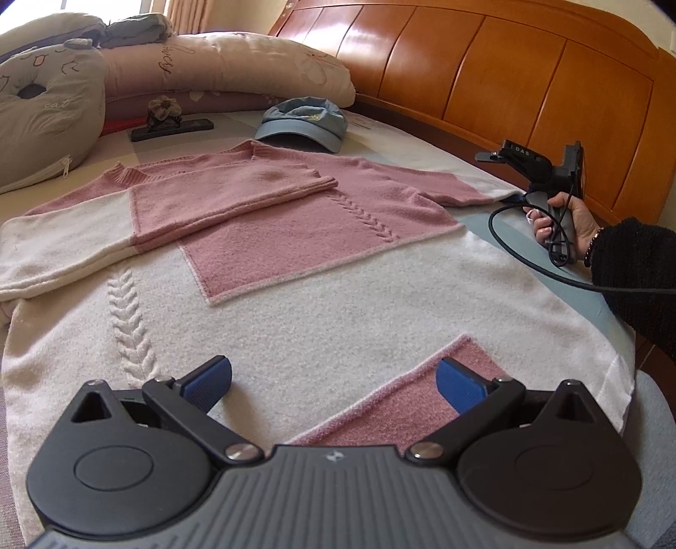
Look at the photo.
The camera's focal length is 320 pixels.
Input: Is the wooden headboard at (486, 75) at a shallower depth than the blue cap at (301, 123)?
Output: no
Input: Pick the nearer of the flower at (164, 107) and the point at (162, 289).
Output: the point at (162, 289)
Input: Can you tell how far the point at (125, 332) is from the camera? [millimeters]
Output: around 151 mm
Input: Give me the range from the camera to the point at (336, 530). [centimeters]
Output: around 3.9 cm
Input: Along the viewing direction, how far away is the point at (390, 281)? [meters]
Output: around 0.240 m
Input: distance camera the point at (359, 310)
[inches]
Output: around 8.2 in
